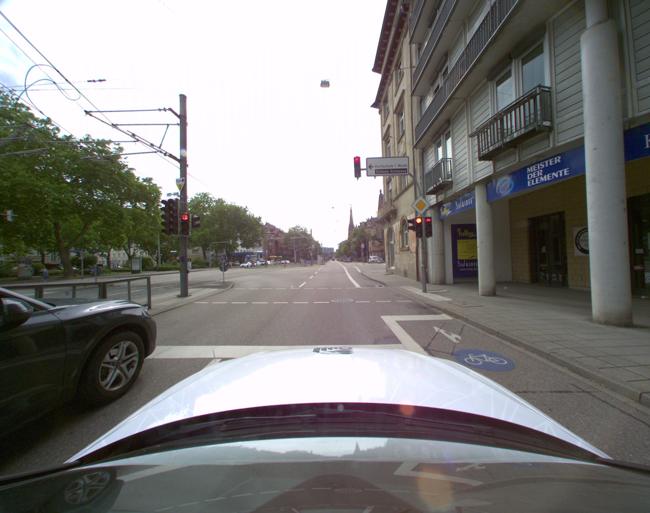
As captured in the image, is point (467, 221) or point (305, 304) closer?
point (305, 304)

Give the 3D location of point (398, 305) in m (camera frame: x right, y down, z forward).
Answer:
(2.09, 1.52, 7.40)

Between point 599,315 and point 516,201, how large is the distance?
345 inches

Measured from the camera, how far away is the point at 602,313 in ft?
15.4

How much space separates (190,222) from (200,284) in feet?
20.7

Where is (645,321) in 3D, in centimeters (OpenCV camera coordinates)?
(619, 128, 476)

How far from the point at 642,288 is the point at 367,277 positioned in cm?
1371

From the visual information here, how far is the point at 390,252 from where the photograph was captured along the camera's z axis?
21016mm

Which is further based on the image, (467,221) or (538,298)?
(467,221)

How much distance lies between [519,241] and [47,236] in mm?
54760

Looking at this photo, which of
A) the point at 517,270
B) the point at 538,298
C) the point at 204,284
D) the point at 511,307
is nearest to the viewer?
the point at 511,307

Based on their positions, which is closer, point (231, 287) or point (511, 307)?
point (511, 307)

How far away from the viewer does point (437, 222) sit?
12.1 metres

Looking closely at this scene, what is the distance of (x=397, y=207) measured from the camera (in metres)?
17.4

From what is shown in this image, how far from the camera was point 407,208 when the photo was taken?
49.7ft

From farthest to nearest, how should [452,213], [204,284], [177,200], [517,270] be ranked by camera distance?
[204,284] → [517,270] → [452,213] → [177,200]

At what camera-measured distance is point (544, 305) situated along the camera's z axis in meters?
6.41

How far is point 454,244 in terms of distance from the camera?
482 inches

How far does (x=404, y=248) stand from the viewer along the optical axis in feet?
51.6

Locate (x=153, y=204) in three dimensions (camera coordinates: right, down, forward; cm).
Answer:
(-2731, -782, 3774)

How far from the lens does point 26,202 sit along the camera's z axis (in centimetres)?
2458

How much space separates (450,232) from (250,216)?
67842mm

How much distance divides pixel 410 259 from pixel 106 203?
111 ft
